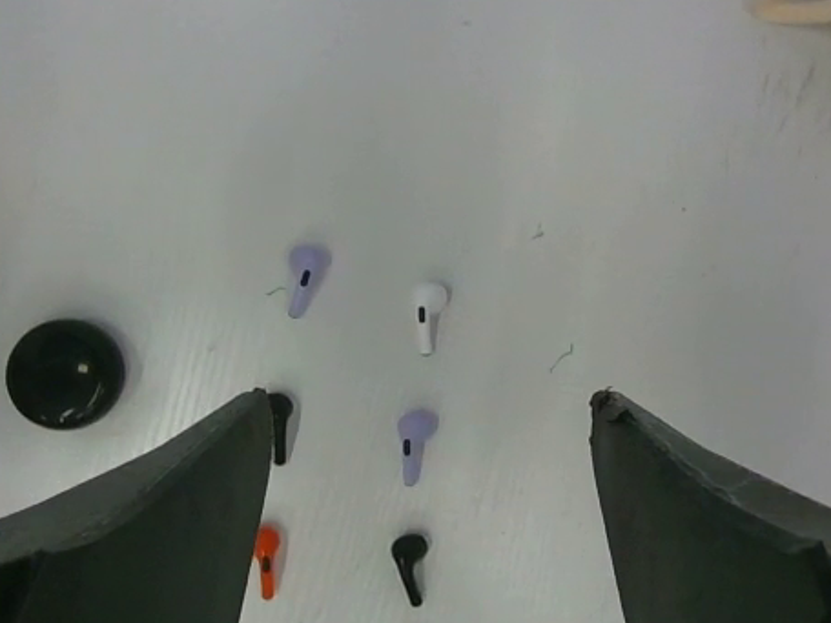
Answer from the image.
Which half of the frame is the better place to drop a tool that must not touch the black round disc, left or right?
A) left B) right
B) right

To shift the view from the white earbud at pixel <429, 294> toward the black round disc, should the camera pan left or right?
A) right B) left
B) left

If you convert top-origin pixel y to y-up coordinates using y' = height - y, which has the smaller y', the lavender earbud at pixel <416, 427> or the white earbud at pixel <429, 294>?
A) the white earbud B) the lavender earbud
B) the lavender earbud

